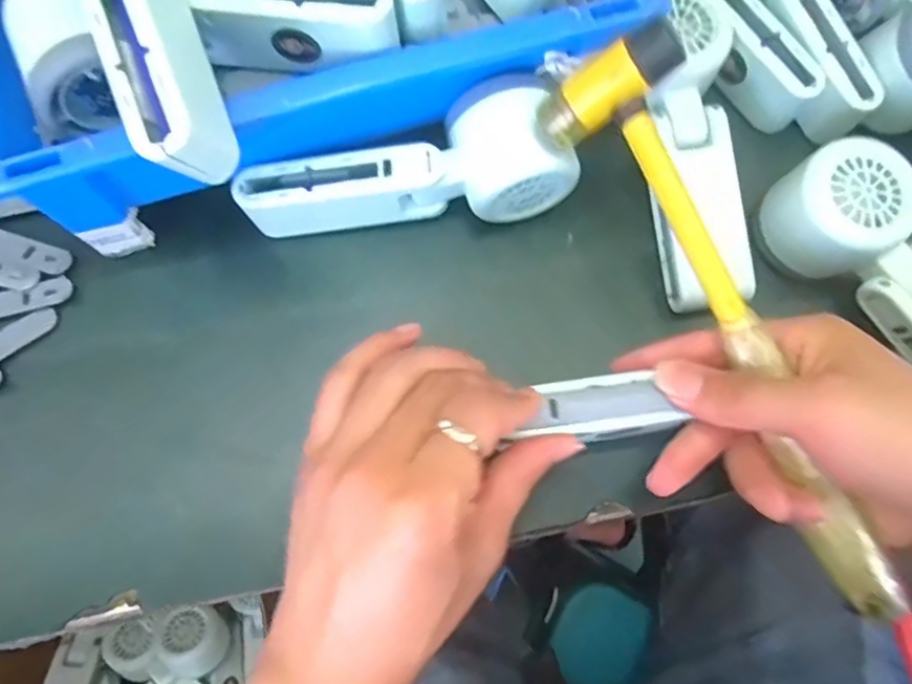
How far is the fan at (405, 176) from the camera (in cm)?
33.0
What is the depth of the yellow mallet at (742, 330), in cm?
27.3
